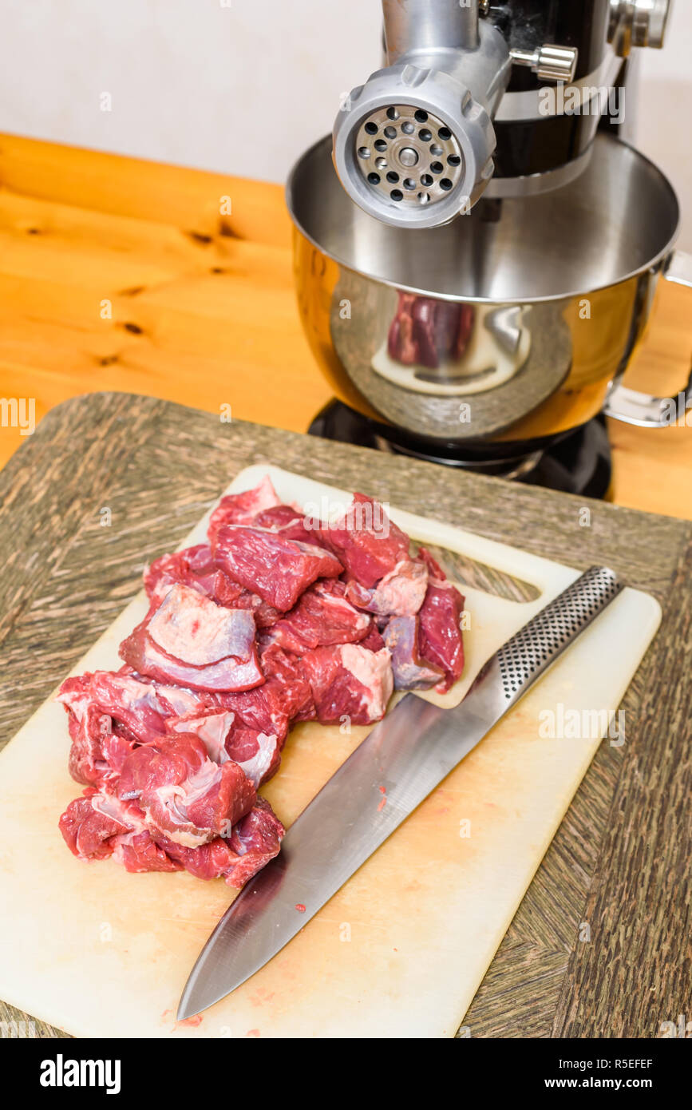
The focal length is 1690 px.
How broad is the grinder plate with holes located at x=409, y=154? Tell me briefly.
Roughly 2 inches.

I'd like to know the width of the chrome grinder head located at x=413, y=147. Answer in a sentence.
It measures about 3 inches.

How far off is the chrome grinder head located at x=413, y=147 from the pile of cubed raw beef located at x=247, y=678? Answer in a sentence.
I'd say 11 inches.

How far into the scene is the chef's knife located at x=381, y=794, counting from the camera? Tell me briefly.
Estimated at 35 inches.

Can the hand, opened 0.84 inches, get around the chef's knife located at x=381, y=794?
No.

